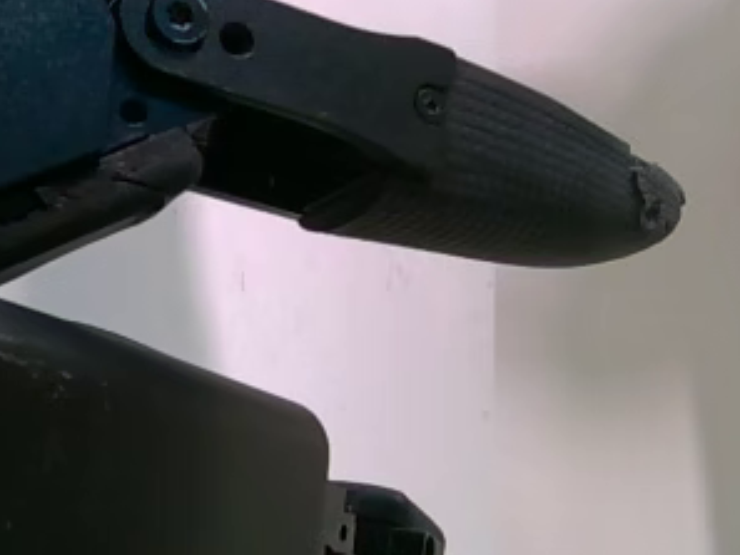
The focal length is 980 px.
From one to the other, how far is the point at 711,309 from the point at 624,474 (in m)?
0.15

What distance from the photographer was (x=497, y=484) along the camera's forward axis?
0.60 meters

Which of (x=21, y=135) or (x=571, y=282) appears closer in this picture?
(x=21, y=135)

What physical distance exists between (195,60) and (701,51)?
87.1 centimetres

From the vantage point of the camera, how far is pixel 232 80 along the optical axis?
0.278 ft

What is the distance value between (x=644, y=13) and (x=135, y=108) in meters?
0.89

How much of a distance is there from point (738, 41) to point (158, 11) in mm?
877

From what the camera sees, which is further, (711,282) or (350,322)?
(711,282)

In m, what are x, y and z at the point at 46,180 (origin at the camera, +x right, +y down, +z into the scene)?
(-0.027, -0.008, 0.080)

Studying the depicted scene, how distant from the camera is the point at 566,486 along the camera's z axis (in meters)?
0.83

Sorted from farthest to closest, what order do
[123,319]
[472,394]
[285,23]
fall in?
[472,394] > [123,319] > [285,23]

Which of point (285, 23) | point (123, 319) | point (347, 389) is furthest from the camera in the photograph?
point (347, 389)

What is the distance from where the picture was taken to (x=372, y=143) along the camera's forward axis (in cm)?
9.1

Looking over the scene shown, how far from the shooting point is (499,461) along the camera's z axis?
613mm

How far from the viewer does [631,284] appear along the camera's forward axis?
0.85 metres

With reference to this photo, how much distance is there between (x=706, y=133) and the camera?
2.830 ft

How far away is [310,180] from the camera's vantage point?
9.5 centimetres

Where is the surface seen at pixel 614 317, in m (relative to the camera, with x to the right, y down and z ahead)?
(0.200, 0.031, 0.852)

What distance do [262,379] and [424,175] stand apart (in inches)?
9.38

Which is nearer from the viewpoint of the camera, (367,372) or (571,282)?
(367,372)

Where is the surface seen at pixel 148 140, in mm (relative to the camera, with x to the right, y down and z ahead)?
(-19, -12, 84)

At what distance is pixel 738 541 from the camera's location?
78.5cm

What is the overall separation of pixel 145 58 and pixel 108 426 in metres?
0.03
